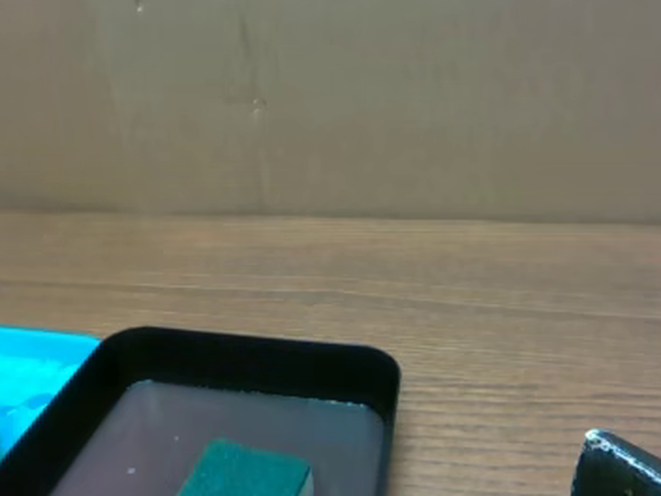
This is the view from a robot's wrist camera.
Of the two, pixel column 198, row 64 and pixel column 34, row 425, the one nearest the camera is pixel column 34, row 425.
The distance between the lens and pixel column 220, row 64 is 582 millimetres.
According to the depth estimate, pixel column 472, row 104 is 566 millimetres from the camera.
